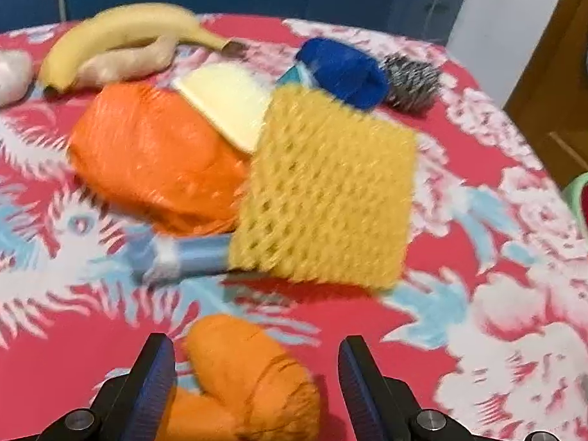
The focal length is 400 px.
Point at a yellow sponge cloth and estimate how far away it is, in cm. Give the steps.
Pixel: (327, 203)
Opposite edges: (311, 280), (343, 104)
Span in pixels = sqrt((343 - 311)**2 + (280 - 104)**2) = 179 px
Physical span ~ 7.5 cm
Distance = focal length * physical span / span in pixels = 400 * 7.5 / 179 = 16.8 cm
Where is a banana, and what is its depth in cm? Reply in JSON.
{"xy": [124, 25], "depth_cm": 26.7}
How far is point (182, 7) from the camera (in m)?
0.530
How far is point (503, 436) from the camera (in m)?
0.144
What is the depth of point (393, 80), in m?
0.263
